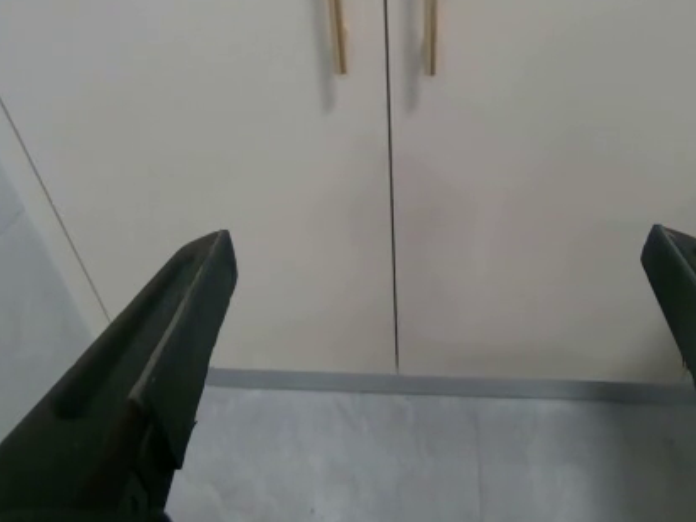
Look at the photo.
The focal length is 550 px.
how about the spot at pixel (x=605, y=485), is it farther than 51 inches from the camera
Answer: no
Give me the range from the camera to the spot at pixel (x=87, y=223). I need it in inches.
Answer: 27.1
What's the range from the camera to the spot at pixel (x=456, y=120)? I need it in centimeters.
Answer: 54.7
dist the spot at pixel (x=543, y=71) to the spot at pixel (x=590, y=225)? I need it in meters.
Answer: 0.193
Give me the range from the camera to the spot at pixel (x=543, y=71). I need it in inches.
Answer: 19.8
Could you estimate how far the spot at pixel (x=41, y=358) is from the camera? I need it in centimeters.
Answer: 72.1
